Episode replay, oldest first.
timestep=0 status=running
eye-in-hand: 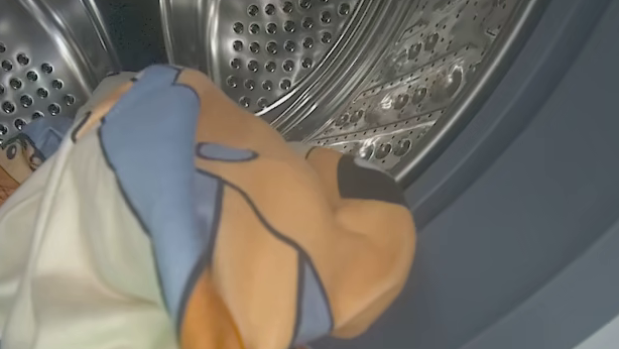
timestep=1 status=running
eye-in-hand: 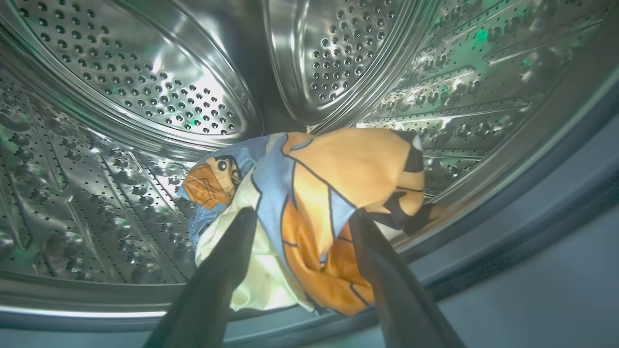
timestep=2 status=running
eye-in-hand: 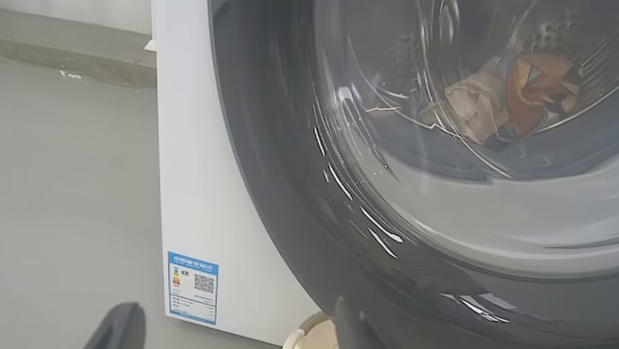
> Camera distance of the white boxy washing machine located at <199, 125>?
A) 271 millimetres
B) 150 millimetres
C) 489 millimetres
C) 489 millimetres
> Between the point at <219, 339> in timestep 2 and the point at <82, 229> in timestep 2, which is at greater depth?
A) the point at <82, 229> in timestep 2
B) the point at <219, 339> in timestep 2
A) the point at <82, 229> in timestep 2
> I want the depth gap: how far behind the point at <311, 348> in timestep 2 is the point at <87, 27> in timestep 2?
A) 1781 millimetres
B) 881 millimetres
B) 881 millimetres
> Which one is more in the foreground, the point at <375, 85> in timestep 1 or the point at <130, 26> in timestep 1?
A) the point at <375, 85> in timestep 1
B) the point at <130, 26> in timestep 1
B) the point at <130, 26> in timestep 1
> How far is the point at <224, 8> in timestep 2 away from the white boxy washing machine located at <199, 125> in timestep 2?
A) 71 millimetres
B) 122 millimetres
B) 122 millimetres
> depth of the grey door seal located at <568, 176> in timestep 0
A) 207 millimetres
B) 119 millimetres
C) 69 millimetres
B) 119 millimetres
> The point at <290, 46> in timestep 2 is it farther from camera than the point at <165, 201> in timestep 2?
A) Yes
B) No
B) No
